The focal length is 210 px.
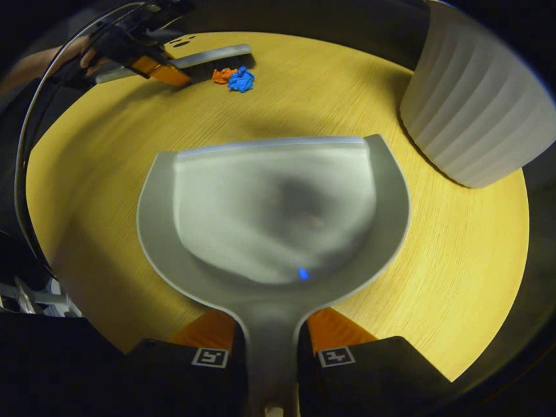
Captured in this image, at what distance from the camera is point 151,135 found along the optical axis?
0.759 feet

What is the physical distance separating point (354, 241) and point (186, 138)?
0.729ft

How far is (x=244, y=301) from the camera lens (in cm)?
12.1

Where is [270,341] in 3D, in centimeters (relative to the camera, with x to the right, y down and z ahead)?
(-0.3, 7.8, 8.7)

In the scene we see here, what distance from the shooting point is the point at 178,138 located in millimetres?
225

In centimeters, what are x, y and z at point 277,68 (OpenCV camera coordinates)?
(0.2, -27.2, 28.3)

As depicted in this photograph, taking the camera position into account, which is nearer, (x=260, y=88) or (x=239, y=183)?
(x=239, y=183)

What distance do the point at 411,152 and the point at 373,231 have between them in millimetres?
146

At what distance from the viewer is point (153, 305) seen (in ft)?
0.510

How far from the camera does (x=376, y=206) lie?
15.4 cm

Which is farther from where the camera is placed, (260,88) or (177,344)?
(260,88)

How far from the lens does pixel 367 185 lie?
163 mm

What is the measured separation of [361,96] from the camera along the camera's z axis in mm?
249

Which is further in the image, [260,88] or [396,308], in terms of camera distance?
[260,88]

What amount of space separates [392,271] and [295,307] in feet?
0.337

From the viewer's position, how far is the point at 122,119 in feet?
0.834

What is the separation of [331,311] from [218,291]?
0.250 ft

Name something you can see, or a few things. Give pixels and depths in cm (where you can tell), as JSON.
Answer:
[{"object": "dustpan", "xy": [275, 214], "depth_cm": 16.5}, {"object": "ribbed white bin", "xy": [478, 123]}]
